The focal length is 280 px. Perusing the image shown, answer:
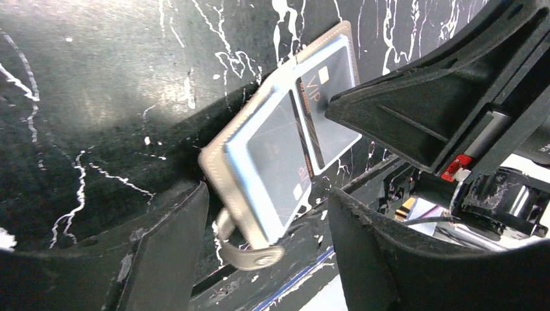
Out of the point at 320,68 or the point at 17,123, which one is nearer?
the point at 17,123

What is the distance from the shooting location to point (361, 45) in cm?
23.7

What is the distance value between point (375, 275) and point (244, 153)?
9.8 centimetres

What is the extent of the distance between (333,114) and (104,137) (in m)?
0.144

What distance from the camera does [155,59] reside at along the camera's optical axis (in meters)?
0.131

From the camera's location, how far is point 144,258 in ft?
0.252

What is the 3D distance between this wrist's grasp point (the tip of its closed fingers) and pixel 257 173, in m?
0.027

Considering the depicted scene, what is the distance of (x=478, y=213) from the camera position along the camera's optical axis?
1.126ft

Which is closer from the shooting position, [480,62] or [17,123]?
[17,123]

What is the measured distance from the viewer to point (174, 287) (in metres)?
0.100

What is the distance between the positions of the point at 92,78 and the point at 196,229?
79 millimetres

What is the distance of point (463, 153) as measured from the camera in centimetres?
16.2

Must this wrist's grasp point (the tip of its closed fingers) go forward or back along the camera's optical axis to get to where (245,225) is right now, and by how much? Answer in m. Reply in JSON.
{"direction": "forward", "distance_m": 0.030}

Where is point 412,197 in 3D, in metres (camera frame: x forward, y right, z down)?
(0.443, 0.226, 0.062)

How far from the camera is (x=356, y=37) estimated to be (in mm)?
228

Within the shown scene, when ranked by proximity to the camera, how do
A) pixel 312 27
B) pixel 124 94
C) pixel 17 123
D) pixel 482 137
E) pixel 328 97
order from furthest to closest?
pixel 328 97
pixel 312 27
pixel 482 137
pixel 124 94
pixel 17 123

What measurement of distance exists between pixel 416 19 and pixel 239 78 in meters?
0.228

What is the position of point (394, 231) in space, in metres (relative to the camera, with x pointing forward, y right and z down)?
(0.086, 0.038, 0.023)

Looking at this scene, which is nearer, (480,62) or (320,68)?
(480,62)

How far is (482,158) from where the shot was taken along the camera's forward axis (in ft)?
0.515

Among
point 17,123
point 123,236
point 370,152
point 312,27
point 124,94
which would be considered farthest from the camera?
point 370,152

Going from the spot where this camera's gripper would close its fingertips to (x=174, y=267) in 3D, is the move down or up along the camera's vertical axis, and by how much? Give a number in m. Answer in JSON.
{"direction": "down", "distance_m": 0.021}

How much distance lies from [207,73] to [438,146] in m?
0.147

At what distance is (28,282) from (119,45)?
105 mm

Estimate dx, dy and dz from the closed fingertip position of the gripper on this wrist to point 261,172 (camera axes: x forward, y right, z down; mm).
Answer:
(27, -3, -9)

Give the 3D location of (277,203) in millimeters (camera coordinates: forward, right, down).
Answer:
(197, 5, 31)

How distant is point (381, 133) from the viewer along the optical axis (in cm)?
19.2
